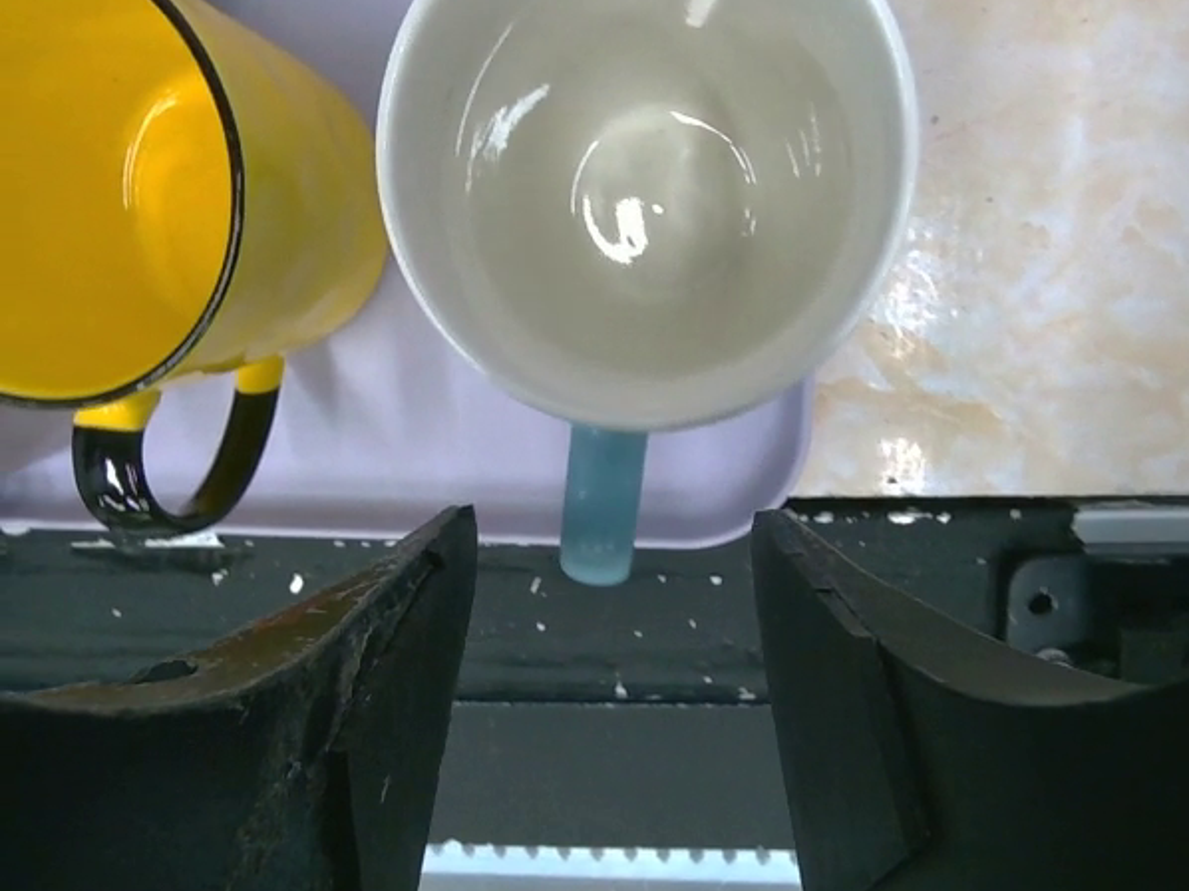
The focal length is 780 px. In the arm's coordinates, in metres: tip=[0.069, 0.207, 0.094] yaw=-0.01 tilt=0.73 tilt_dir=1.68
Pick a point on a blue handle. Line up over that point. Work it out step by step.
Blue handle: pixel (607, 458)
Going straight down, the gripper lands at: (649, 462)
Offset right in the image ≈ -0.001 m
Offset up in the image ≈ 0.017 m
Image right, in the arm's axes = (cos(yaw), sin(yaw)) = (cos(-0.01), sin(-0.01)) = (1.000, -0.010)
Image up, in the arm's axes = (-sin(yaw), cos(yaw)) = (0.010, 1.000)
Move = offset right · image right + offset up · image up = -0.001 · (1.000, -0.010) + 0.017 · (0.010, 1.000) = (-0.001, 0.017) m
Goal = tip + move = (0.069, 0.207) + (-0.001, 0.017) = (0.068, 0.224) m
Length of the move = √((-0.001)² + 0.017²) = 0.017 m
Lined up before moving (within 0.02 m)? 0.017 < 0.02, so yes
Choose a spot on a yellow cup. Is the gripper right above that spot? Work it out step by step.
Yellow cup: pixel (191, 229)
Going straight down, the gripper lands at: (649, 462)
Offset right in the image ≈ -0.130 m
Offset up in the image ≈ 0.066 m
Image right, in the arm's axes = (cos(yaw), sin(yaw)) = (cos(-0.01), sin(-0.01)) = (1.000, -0.010)
Image up, in the arm's axes = (-sin(yaw), cos(yaw)) = (0.010, 1.000)
Move = offset right · image right + offset up · image up = -0.130 · (1.000, -0.010) + 0.066 · (0.010, 1.000) = (-0.129, 0.067) m
Goal = tip + move = (0.069, 0.207) + (-0.129, 0.067) = (-0.060, 0.274) m
Length of the move = √((-0.129)² + 0.067²) = 0.145 m
Lined up (within 0.02 m)? 0.145 ≥ 0.02, so no
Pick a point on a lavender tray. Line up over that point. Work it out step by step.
Lavender tray: pixel (390, 432)
Going straight down, the gripper lands at: (649, 462)
Offset right in the image ≈ -0.079 m
Offset up in the image ≈ 0.007 m
Image right, in the arm's axes = (cos(yaw), sin(yaw)) = (cos(-0.01), sin(-0.01)) = (1.000, -0.010)
Image up, in the arm's axes = (-sin(yaw), cos(yaw)) = (0.010, 1.000)
Move = offset right · image right + offset up · image up = -0.079 · (1.000, -0.010) + 0.007 · (0.010, 1.000) = (-0.079, 0.008) m
Goal = tip + move = (0.069, 0.207) + (-0.079, 0.008) = (-0.010, 0.215) m
Length of the move = √((-0.079)² + 0.008²) = 0.079 m
Lined up before moving (within 0.02 m)? 0.079 ≥ 0.02, so no
